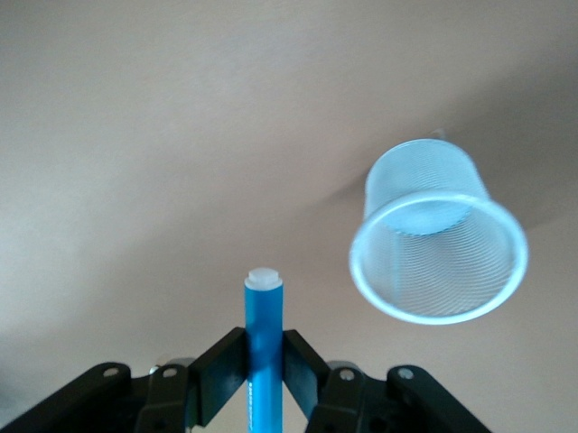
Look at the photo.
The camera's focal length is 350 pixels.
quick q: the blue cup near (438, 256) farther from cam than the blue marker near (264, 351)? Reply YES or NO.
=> YES
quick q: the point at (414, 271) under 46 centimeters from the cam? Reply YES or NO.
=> YES
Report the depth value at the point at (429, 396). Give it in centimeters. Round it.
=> The camera sees the point at (429, 396) at a depth of 10 centimeters.
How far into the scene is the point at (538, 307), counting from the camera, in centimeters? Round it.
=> The point at (538, 307) lies at roughly 30 centimeters from the camera.
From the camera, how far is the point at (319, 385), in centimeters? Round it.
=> The range from the camera to the point at (319, 385) is 11 centimeters.
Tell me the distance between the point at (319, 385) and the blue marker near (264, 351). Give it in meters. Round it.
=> Straight-line distance, the point at (319, 385) to the blue marker near (264, 351): 0.04 meters.
